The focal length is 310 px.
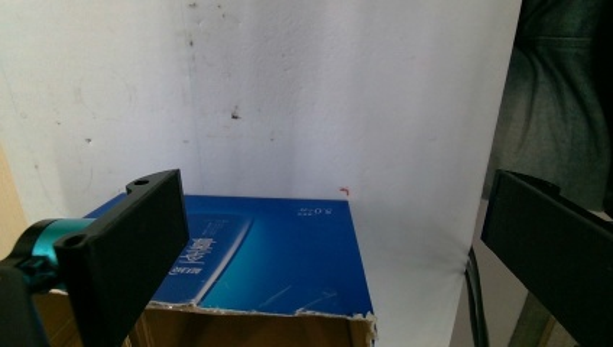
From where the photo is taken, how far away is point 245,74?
29.6cm

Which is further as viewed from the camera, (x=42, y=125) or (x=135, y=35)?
(x=42, y=125)

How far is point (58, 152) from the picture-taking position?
323mm

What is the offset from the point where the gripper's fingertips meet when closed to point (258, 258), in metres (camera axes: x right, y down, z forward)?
(-0.046, 0.057, 0.120)

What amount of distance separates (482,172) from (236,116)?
0.847ft

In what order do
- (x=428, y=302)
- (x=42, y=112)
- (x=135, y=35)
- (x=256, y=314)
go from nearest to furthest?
(x=256, y=314), (x=135, y=35), (x=42, y=112), (x=428, y=302)

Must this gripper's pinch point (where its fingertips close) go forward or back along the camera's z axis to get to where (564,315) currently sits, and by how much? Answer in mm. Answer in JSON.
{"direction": "back", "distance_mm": 40}

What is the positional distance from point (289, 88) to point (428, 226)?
210 mm

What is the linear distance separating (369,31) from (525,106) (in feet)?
0.719

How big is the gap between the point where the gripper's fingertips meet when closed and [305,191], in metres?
0.220

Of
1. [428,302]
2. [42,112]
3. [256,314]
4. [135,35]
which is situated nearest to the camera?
[256,314]

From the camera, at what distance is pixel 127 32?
28.6cm

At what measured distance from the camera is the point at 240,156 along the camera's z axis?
0.322 meters

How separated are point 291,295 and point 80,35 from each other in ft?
0.985

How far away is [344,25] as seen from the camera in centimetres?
28.2

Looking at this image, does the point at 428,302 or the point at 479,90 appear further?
the point at 428,302

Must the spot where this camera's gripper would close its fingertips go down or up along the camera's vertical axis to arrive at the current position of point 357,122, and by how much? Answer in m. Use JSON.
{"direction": "up", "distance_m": 0.057}

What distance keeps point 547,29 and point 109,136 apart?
495 mm

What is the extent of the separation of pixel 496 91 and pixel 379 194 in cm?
14.9

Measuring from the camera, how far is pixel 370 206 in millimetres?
337

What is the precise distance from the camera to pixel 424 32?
28.3cm

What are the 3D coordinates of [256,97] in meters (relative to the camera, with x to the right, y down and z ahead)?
(-0.047, -0.073, 0.303)

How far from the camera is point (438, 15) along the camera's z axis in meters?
0.278

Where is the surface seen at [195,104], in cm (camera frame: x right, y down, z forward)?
(-10.7, -6.7, 30.6)

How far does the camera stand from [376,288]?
371 mm

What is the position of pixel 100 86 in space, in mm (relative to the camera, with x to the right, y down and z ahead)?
(-199, -84, 301)

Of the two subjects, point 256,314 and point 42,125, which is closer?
point 256,314
